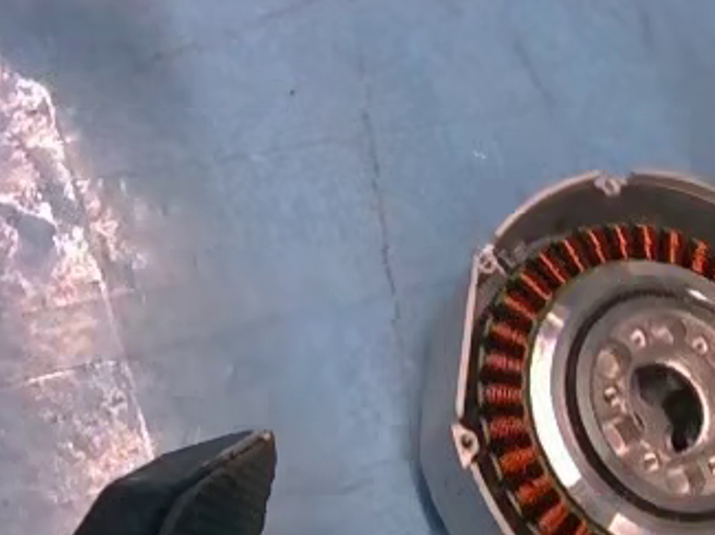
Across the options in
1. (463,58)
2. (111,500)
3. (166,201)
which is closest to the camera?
(111,500)

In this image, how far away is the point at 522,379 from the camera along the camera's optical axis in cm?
16.3

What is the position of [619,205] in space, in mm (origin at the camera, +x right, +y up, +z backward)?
(57, 13, -185)

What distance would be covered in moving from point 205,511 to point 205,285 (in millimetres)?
106

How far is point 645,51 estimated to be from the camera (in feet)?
0.849

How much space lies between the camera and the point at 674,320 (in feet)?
0.568

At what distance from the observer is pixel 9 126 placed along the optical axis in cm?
18.7

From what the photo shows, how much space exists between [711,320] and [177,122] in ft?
0.403

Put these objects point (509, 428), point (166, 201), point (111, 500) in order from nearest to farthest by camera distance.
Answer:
1. point (111, 500)
2. point (509, 428)
3. point (166, 201)

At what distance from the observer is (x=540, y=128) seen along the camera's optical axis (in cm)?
23.4

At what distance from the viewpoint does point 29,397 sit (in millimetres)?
164

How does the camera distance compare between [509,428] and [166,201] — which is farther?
[166,201]

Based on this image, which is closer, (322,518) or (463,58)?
(322,518)

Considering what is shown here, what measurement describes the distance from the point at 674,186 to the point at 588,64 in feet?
0.250

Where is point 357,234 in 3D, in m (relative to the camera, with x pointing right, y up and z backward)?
(0.000, 0.007, -0.202)

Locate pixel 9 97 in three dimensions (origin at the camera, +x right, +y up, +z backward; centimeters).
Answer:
(-7.0, 3.4, -19.0)

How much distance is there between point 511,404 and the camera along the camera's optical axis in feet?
0.531

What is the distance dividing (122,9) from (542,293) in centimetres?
11.4

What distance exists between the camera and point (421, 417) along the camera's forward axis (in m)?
0.178

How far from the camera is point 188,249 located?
0.188 metres

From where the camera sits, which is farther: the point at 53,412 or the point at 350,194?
the point at 350,194

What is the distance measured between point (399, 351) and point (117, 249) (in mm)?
62

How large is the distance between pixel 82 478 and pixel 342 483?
0.048m
